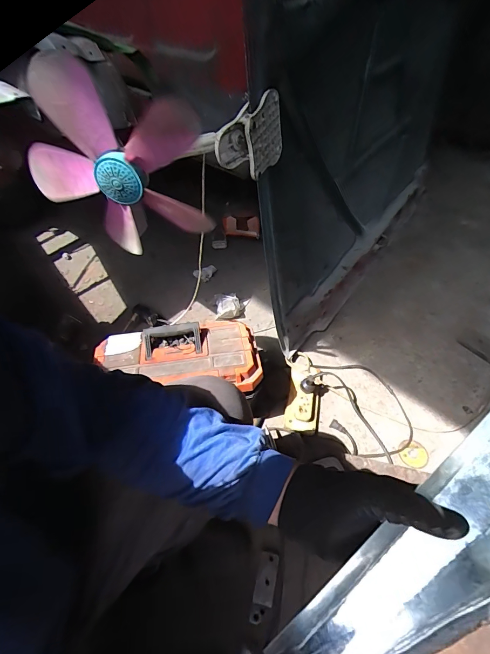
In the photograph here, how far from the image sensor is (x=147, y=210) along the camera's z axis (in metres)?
1.002

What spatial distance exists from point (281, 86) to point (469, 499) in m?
0.637

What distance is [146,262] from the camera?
1247 mm

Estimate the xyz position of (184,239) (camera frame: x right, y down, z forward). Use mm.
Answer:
(-204, -292, 1127)

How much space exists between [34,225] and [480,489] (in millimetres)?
1579

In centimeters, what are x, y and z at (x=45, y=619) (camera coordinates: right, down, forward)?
(-17.6, 25.8, 29.7)

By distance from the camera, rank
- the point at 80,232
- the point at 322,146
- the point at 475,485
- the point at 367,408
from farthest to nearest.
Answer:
the point at 80,232 → the point at 367,408 → the point at 322,146 → the point at 475,485

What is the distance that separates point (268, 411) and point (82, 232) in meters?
1.079

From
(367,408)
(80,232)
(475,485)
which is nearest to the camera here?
(475,485)

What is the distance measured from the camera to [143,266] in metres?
1.264

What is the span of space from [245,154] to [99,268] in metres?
0.892

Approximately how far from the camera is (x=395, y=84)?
1040 millimetres

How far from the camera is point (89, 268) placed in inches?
49.08

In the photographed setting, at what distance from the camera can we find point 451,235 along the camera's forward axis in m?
1.419

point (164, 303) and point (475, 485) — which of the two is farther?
point (164, 303)

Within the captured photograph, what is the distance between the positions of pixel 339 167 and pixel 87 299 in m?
0.911

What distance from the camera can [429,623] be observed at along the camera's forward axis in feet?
0.883

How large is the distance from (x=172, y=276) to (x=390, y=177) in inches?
35.59

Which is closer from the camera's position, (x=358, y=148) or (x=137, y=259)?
(x=358, y=148)

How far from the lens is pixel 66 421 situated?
0.300m

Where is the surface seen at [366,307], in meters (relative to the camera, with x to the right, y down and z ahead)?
(0.422, -0.067, 1.171)

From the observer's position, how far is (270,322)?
1123mm

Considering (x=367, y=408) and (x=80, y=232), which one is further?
(x=80, y=232)
